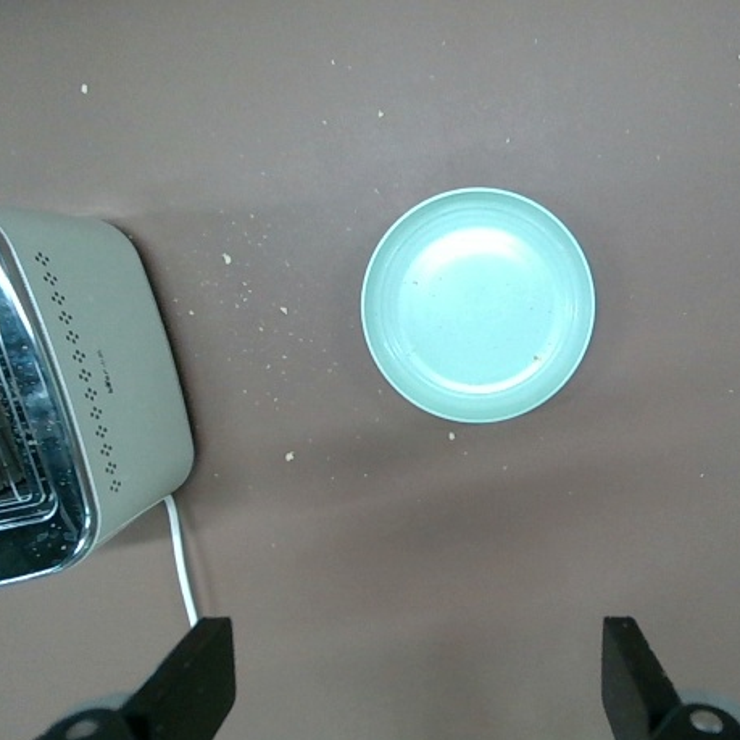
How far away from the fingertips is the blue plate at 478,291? 0.412 m
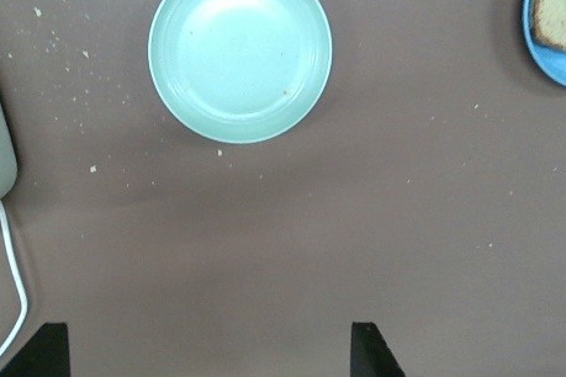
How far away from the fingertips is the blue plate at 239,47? 0.409 m
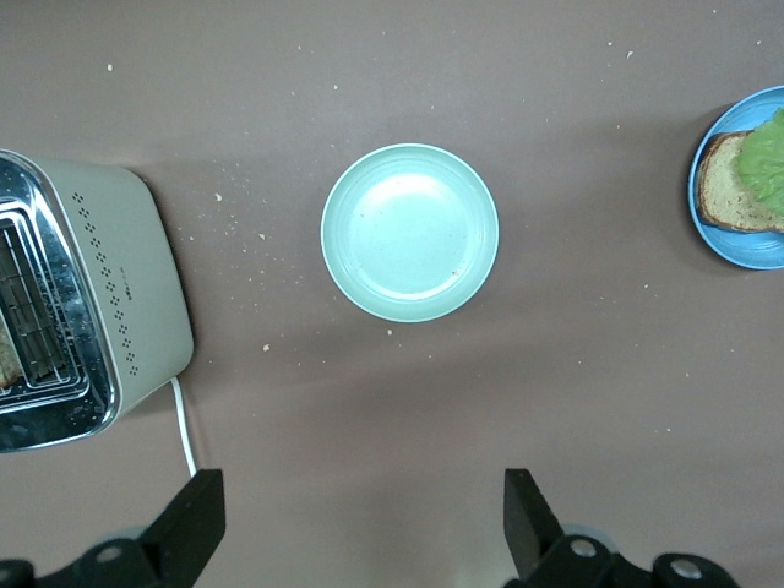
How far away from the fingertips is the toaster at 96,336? 0.333 m
